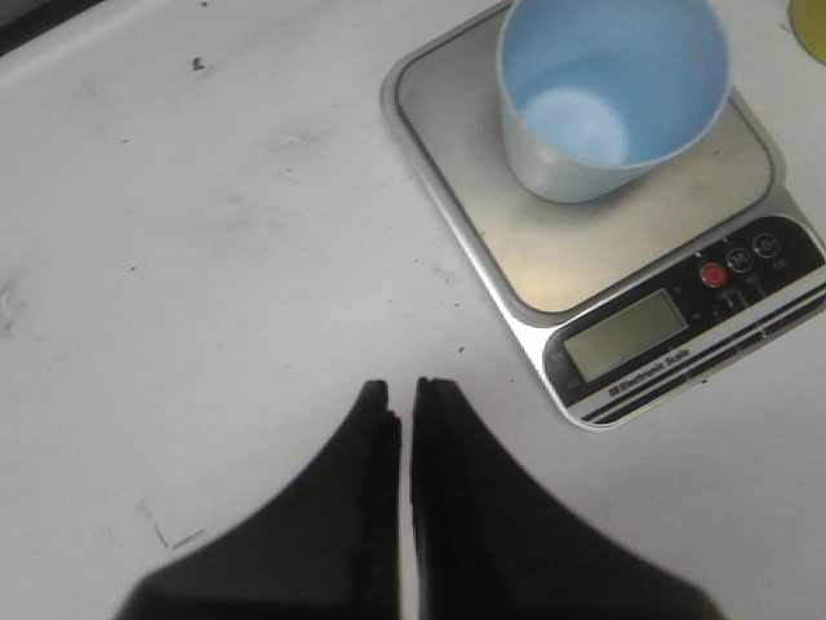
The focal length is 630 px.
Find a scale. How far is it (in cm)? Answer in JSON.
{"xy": [638, 289], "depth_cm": 29.5}
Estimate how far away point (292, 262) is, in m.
0.327
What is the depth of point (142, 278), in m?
0.329
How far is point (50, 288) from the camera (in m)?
0.330
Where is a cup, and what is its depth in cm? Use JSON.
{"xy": [612, 84], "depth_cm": 27.8}
